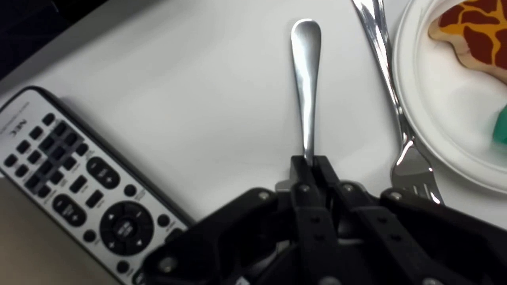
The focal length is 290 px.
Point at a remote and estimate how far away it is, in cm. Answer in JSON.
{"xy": [91, 178], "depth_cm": 16.4}
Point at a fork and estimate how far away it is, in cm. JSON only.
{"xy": [382, 59], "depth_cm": 18.5}
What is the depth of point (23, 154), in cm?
16.4
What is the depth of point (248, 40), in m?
0.19
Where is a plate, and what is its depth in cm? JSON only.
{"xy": [404, 75], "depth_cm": 17.3}
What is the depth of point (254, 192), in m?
0.12
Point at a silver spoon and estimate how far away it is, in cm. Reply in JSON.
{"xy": [307, 67], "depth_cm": 18.4}
